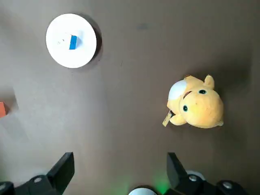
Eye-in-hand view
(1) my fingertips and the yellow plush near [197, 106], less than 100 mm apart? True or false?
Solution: False.
